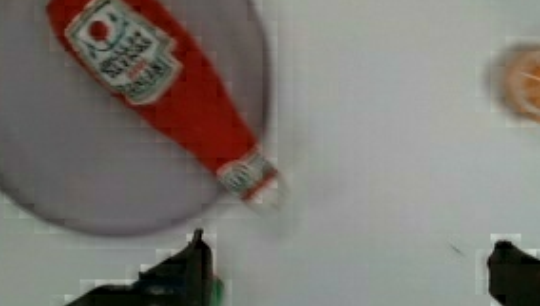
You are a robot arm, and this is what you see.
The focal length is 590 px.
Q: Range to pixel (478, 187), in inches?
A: About 18.1 in.
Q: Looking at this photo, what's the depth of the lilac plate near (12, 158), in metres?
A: The lilac plate near (12, 158) sits about 0.418 m away.
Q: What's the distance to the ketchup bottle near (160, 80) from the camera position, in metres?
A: Approximately 0.402 m.
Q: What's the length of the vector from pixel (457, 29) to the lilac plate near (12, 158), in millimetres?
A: Estimated: 350 mm.
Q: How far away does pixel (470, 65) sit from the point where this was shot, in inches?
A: That's 18.3 in.
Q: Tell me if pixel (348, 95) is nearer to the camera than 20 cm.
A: No.
